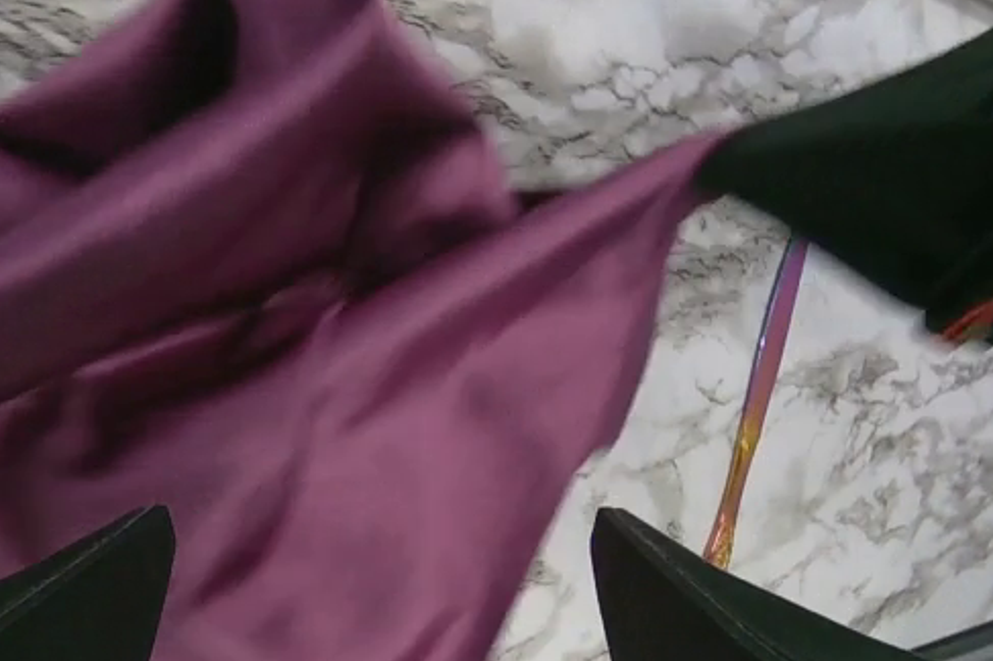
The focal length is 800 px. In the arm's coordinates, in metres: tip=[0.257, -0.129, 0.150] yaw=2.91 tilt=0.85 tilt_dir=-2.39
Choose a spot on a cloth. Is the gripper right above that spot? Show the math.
Cloth: at (229, 278)
Going straight down, the gripper lands at: (186, 420)
Offset right in the picture ≈ 0.016 m
Offset up in the picture ≈ 0.044 m
Picture right, in the arm's axes = (cos(yaw), sin(yaw)) = (cos(2.91), sin(2.91)) = (-0.973, 0.230)
Picture up, in the arm's axes = (-sin(yaw), cos(yaw)) = (-0.230, -0.973)
Move = offset right × picture right + offset up × picture up = 0.016 × (-0.973, 0.230) + 0.044 × (-0.230, -0.973) = (-0.026, -0.039) m
Goal = tip + move = (0.257, -0.129) + (-0.026, -0.039) = (0.231, -0.168) m
Length of the move = √((-0.026)² + (-0.039)²) = 0.047 m
Lined up (within 0.02 m)? 0.047 ≥ 0.02, so no
